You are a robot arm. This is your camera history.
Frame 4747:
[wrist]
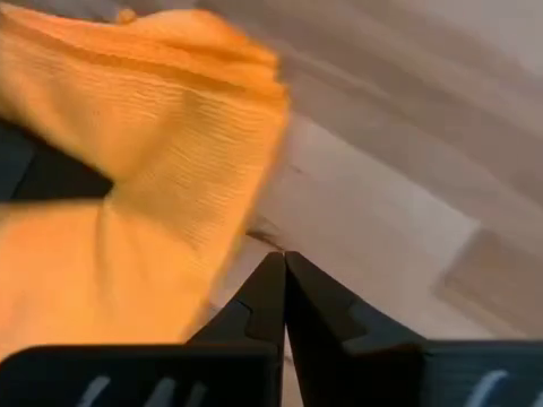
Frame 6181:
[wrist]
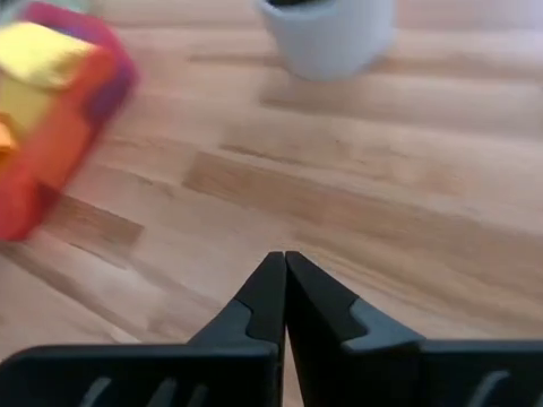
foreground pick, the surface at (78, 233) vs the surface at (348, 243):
The surface at (348, 243)
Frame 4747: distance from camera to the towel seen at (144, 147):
153 mm
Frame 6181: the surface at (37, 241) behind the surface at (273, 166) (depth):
69 mm
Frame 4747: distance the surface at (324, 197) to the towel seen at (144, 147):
78 mm
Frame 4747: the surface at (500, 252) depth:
137 mm
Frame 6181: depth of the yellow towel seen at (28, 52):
365 mm
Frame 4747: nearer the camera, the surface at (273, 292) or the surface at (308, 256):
The surface at (273, 292)
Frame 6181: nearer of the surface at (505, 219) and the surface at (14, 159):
The surface at (505, 219)
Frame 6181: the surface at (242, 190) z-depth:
307 mm
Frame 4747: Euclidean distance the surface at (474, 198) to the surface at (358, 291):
55 mm
